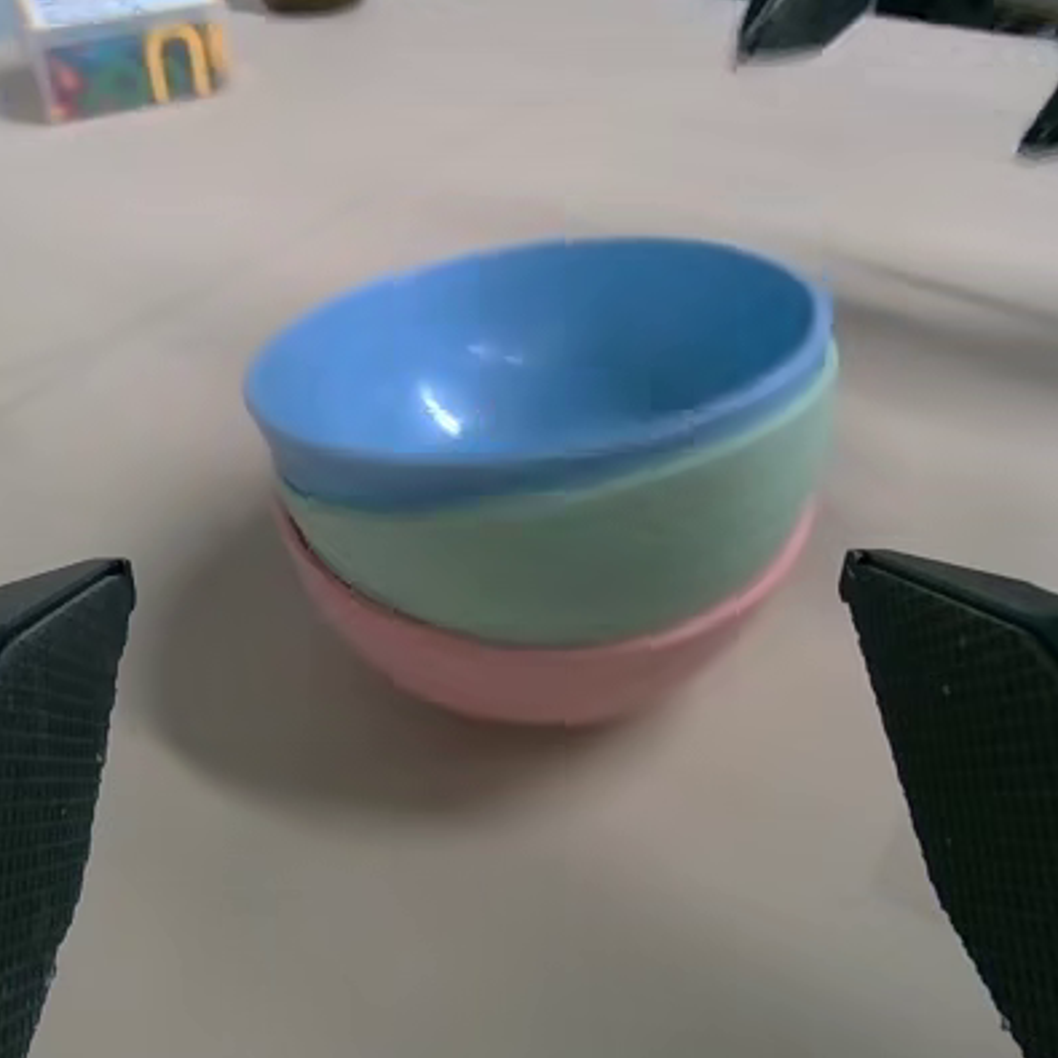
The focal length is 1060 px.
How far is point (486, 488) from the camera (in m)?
0.20
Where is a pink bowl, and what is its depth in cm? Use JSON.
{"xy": [504, 684], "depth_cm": 22.7}
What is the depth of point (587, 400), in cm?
30.3
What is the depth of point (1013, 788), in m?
0.08
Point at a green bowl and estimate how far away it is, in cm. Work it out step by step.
Location: (628, 555)
Edge pixels: (357, 588), (819, 471)
Apparent size = sqrt((819 - 357)**2 + (588 - 471)**2) = 477 px
Physical size ~ 10.2 cm
Depth = focal length * physical size / apparent size = 1060 * 10.2 / 477 = 22.7 cm
